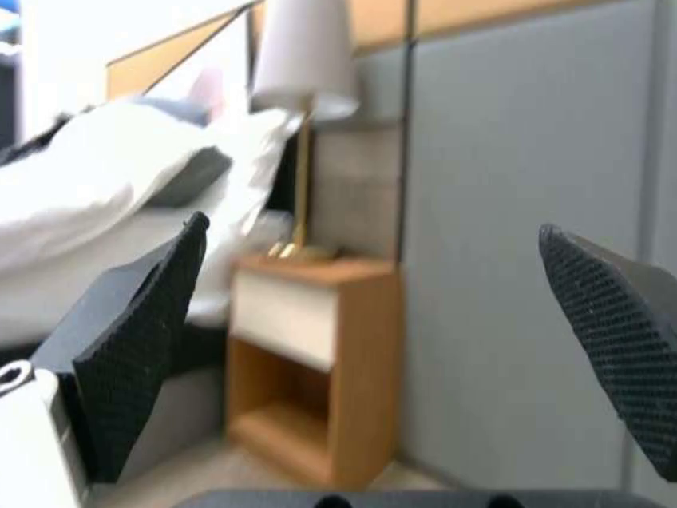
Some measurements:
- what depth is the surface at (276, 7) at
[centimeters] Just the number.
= 102.0
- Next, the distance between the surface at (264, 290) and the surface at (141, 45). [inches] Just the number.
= 66.5
